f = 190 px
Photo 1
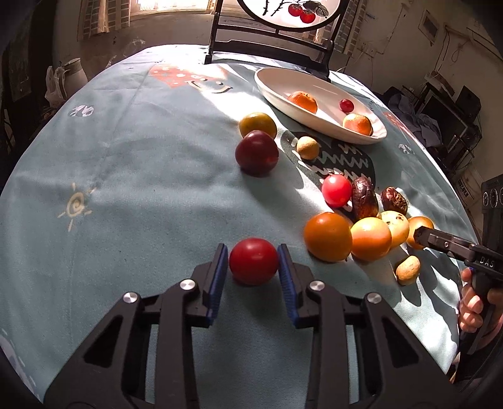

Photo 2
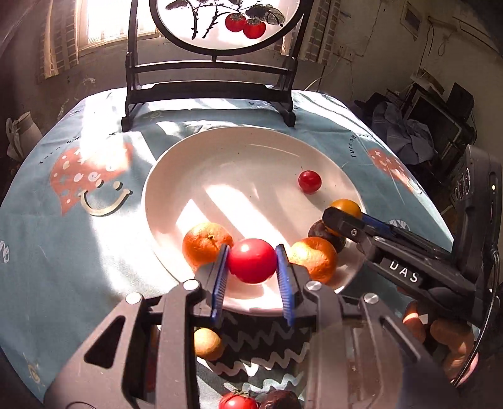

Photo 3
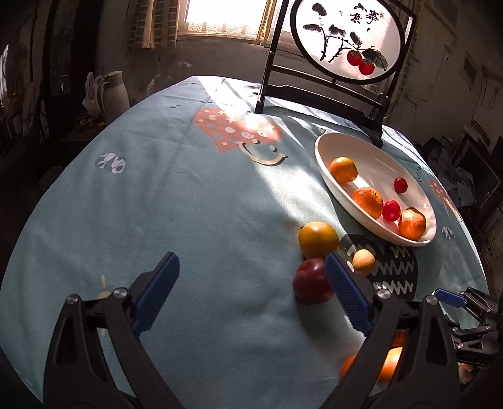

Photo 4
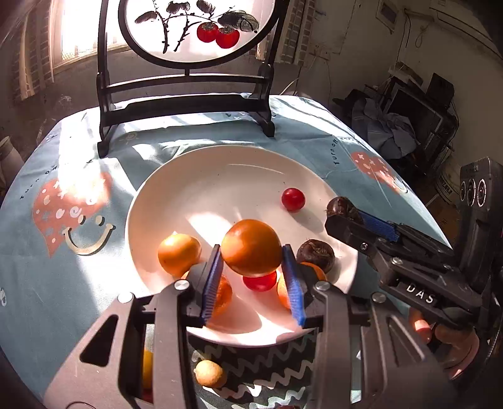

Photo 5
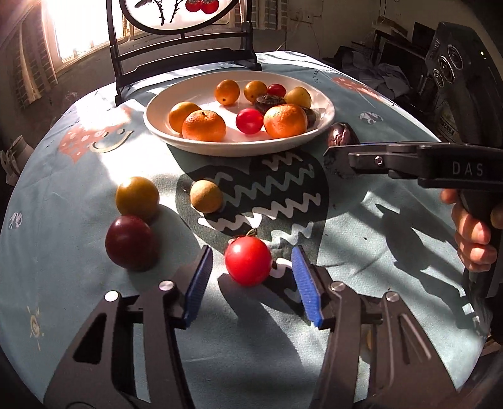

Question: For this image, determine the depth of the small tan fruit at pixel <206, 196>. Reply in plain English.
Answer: Roughly 143 mm.

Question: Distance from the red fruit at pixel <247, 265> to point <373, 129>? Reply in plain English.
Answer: roughly 281 mm

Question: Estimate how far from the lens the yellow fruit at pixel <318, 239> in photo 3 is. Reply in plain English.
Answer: Somewhere near 159 mm.

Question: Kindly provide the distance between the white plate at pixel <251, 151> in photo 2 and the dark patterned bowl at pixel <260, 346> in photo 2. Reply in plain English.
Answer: Straight line: 246 mm.

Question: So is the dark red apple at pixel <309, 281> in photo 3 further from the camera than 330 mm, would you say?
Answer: no

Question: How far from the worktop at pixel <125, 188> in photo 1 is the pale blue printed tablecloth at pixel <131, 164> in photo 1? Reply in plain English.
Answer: Just about 29 mm.

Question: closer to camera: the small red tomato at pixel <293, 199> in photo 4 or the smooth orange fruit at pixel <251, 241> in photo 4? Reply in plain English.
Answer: The nearer one is the smooth orange fruit.

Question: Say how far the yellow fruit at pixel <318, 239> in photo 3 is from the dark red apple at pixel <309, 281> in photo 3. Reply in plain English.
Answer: roughly 41 mm

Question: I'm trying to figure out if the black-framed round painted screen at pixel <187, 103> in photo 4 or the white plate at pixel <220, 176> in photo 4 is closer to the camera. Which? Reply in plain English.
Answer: Going with the white plate.

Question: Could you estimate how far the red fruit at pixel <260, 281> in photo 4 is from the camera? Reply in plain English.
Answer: Its depth is about 158 mm.

